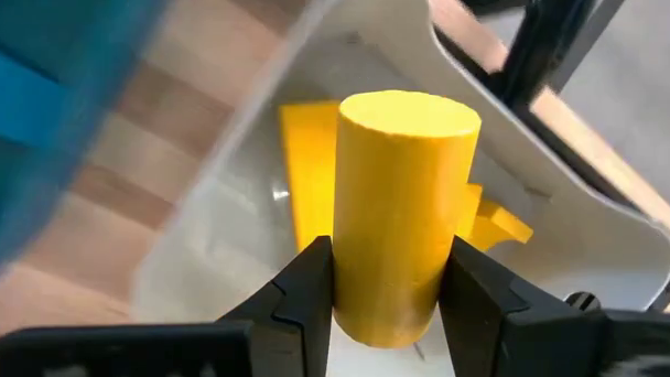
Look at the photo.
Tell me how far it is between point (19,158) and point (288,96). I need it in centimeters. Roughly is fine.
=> 12 centimeters
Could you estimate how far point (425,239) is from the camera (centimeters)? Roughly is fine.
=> 8 centimeters
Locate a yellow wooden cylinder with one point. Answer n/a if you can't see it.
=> (401,214)
